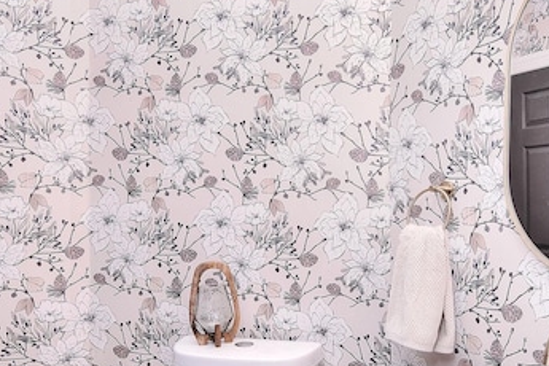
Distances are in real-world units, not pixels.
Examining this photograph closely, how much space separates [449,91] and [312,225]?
21.7 inches

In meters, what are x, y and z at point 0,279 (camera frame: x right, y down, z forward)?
(-0.81, 0.30, 1.58)

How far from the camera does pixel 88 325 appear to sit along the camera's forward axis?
1.72 meters

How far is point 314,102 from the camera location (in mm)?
1505

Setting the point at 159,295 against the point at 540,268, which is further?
the point at 159,295

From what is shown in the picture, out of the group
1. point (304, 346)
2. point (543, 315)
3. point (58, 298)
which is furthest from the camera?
point (58, 298)

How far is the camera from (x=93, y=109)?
1.76 metres

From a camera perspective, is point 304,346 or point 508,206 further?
point 304,346

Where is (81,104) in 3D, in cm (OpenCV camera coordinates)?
(-62, -26, 175)

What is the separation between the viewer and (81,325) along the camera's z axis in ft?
5.62

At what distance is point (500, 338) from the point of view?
1.09m

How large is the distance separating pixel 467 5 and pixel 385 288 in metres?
0.81

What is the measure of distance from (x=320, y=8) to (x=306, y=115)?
32cm

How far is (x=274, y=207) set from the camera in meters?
1.52

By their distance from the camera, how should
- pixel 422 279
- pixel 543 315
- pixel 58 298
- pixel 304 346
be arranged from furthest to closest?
1. pixel 58 298
2. pixel 304 346
3. pixel 422 279
4. pixel 543 315

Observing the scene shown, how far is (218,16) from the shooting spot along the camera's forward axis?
161 centimetres

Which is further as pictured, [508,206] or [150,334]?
[150,334]

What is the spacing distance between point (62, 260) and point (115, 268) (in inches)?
6.4

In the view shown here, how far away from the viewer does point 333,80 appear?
1495 millimetres

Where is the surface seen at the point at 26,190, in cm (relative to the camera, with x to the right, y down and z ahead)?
(-75, 3, 164)

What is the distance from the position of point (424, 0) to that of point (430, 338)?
0.92 m

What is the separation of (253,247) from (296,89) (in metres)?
0.50

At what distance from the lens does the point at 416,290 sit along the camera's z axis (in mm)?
1173
